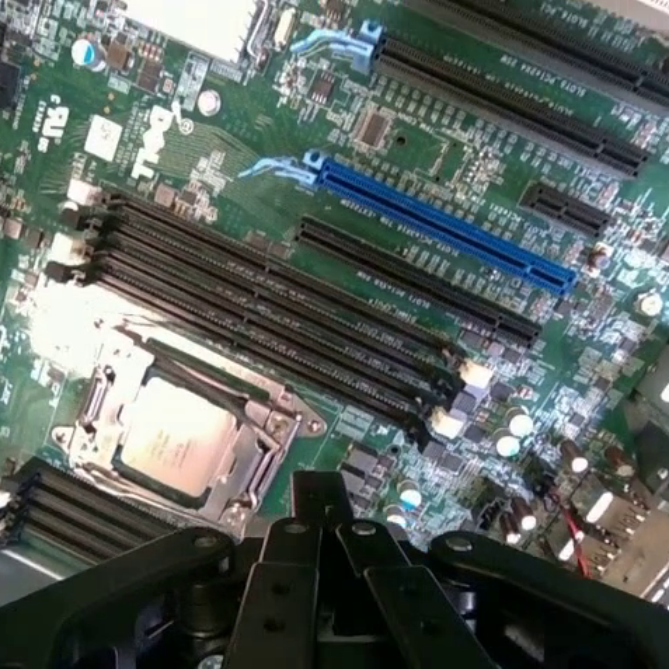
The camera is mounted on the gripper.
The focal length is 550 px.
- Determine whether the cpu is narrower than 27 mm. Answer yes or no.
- no
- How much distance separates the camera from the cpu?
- 220 mm, roughly.
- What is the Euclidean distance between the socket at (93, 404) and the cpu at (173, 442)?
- Estimated: 37 mm.
